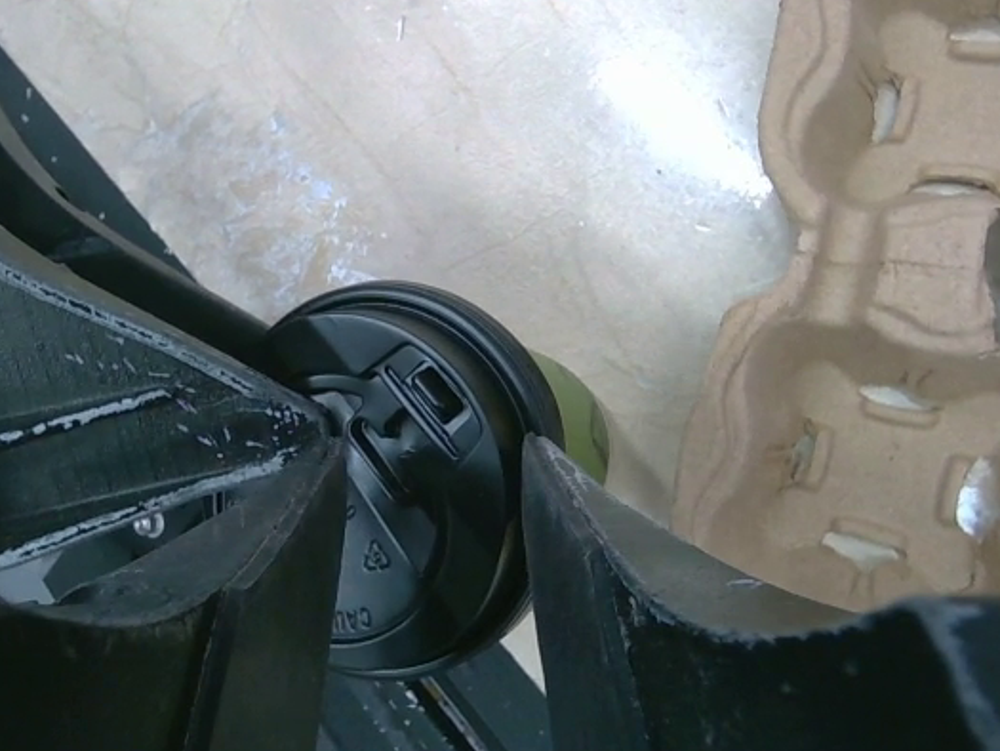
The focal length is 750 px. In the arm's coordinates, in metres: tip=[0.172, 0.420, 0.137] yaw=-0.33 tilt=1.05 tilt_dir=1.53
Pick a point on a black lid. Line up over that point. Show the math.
Black lid: at (433, 391)
Going straight down, the gripper lands at: (441, 454)
Error right in the picture: about -0.002 m
Error up in the picture: about 0.012 m
Picture right, in the arm's axes = (cos(yaw), sin(yaw)) = (cos(-0.33), sin(-0.33)) = (0.946, -0.324)
Picture up, in the arm's axes = (-sin(yaw), cos(yaw)) = (0.324, 0.946)
Move = error right * picture right + error up * picture up = -0.002 * (0.946, -0.324) + 0.012 * (0.324, 0.946) = (0.002, 0.012) m
New position = tip + move = (0.172, 0.420) + (0.002, 0.012) = (0.174, 0.432) m
Length of the move = sqrt(0.002^2 + 0.012^2) = 0.012 m
Lined up before the move (within 0.02 m)? 0.012 < 0.02, so yes
